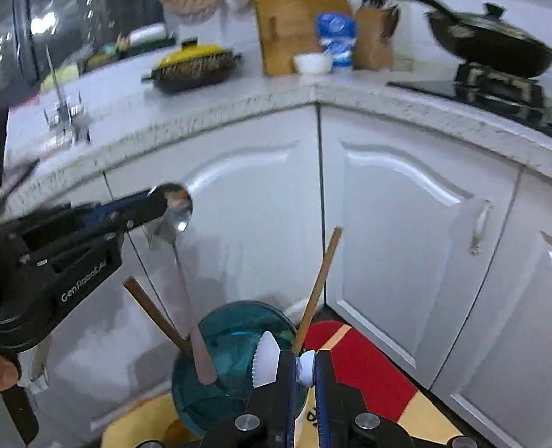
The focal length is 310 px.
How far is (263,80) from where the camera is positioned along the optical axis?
2.550 feet

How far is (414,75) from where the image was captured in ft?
2.662

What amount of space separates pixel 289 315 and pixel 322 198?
15.18 inches

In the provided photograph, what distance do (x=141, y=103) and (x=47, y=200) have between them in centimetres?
53.5

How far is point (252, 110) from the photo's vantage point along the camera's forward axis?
22.38 inches

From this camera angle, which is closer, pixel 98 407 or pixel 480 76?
pixel 480 76

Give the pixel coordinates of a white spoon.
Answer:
[267,360]

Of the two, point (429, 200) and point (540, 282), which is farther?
point (429, 200)

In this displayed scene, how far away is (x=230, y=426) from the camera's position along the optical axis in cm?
6.7

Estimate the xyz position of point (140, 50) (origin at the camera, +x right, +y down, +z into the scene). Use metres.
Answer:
(-0.459, -0.610, 0.876)

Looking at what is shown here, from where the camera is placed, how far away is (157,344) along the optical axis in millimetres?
682

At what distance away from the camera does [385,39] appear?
0.806 metres

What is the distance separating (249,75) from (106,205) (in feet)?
2.848

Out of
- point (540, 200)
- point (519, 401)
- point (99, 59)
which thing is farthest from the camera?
point (99, 59)

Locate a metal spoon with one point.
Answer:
[181,276]

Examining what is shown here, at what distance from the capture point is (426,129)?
46.5 cm

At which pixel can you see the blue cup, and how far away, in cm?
(234, 368), 27.4 cm

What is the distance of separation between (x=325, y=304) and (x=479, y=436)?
663 mm

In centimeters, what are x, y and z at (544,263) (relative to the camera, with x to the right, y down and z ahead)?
(40.9, 3.8, 34.4)

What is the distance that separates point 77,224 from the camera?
0.185 meters
